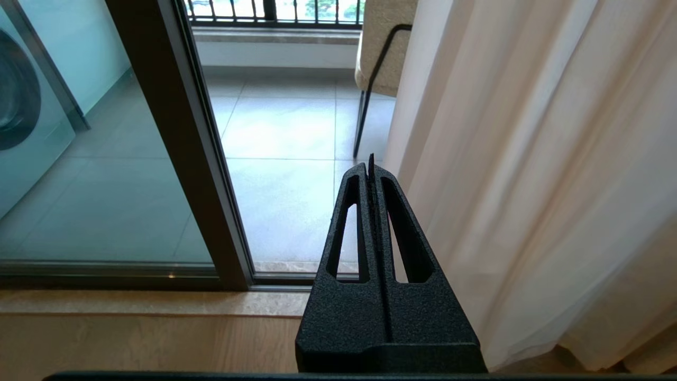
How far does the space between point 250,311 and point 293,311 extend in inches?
5.53

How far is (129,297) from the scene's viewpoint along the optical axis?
1.137 meters

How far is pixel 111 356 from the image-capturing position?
1048mm

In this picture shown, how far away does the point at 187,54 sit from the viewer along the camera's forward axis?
0.642m

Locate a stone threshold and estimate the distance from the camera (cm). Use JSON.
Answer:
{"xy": [148, 302], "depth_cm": 112.4}

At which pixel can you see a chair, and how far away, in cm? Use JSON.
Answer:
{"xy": [381, 48], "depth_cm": 134.4}

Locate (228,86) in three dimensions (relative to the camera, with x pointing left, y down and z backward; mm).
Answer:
(721, -727, -2244)

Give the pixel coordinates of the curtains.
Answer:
(529, 185)

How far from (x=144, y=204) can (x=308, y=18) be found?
1840 millimetres

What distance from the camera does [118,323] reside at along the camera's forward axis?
3.603 ft

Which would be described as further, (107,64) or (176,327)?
(176,327)

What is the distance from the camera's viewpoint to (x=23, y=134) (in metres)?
0.712

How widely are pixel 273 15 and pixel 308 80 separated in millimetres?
462

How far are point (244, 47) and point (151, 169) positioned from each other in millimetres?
1667

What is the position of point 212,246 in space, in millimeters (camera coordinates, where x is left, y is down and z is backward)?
(362, 141, -987)

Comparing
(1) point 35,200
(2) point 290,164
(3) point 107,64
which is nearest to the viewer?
(3) point 107,64

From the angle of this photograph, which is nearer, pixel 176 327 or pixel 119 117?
pixel 119 117

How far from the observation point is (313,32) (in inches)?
85.47

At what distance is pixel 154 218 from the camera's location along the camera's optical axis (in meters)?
0.935

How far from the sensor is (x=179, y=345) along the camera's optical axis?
1.059 meters
